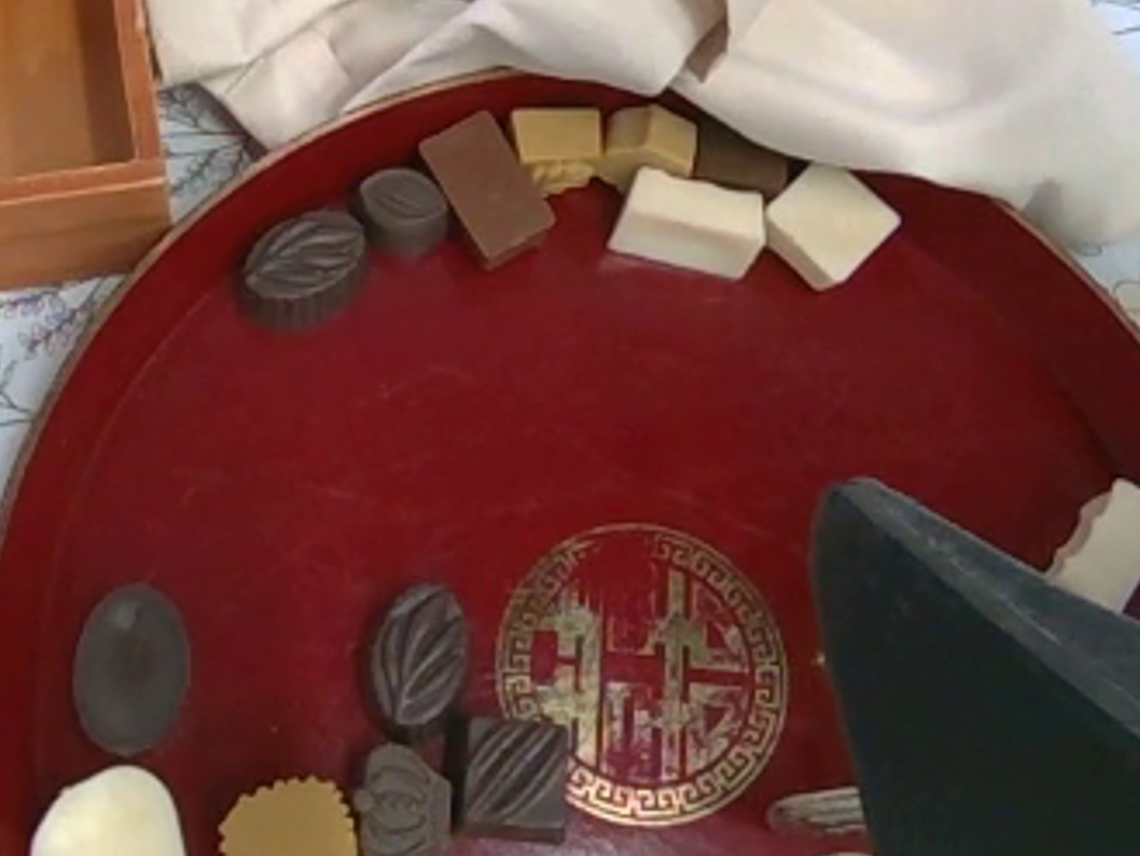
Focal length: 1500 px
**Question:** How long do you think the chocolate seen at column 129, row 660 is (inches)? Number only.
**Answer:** 1.4

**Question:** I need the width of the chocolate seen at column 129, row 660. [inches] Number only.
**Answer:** 1.0

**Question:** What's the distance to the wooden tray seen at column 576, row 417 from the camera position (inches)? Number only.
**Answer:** 14.6

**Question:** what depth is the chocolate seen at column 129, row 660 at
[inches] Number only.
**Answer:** 12.6

